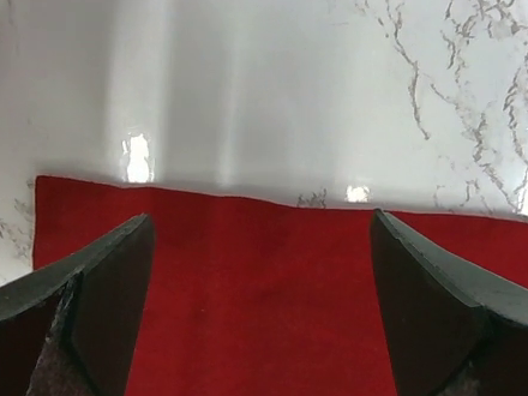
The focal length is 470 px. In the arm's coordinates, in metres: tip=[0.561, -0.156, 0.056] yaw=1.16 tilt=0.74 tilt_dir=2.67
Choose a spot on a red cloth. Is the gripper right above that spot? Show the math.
Red cloth: pixel (258, 334)
Where the gripper would land: (256, 203)
Error right in the picture: about 0.001 m
Error up in the picture: about -0.056 m
Picture right, in the arm's axes = (cos(yaw), sin(yaw)) = (cos(1.16), sin(1.16)) = (0.399, 0.917)
Picture up, in the arm's axes = (-sin(yaw), cos(yaw)) = (-0.917, 0.399)
Move = error right * picture right + error up * picture up = 0.001 * (0.399, 0.917) + (-0.056) * (-0.917, 0.399) = (0.052, -0.021) m
New position = tip + move = (0.561, -0.156) + (0.052, -0.021) = (0.613, -0.177) m
Distance to move = sqrt(0.052^2 + (-0.021)^2) = 0.056 m
Lined up (within 0.02 m)? 0.056 >= 0.02, so no
